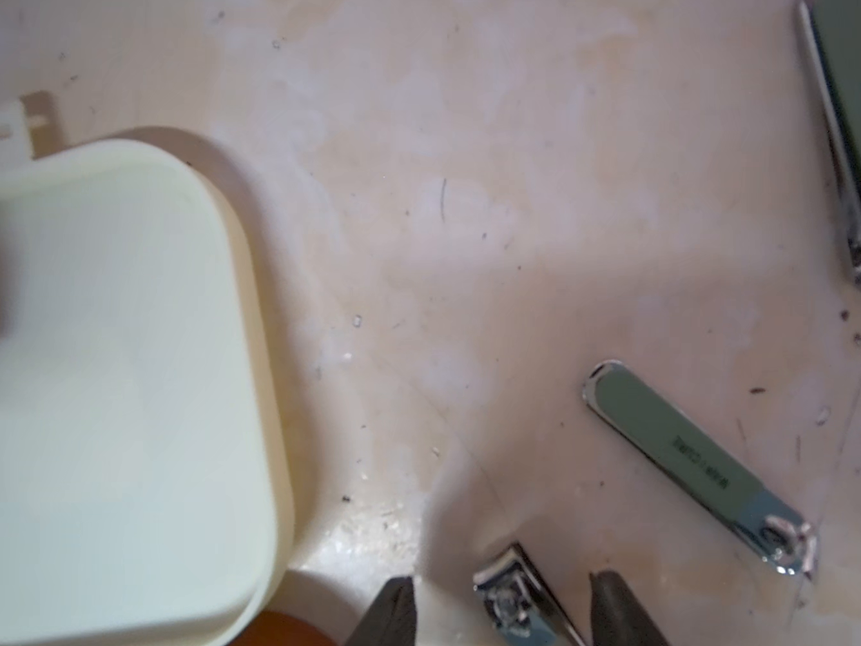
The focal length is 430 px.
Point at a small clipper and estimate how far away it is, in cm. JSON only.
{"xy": [624, 401], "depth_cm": 9.6}
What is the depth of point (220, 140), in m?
0.103
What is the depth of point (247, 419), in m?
0.107
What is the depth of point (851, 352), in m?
0.097
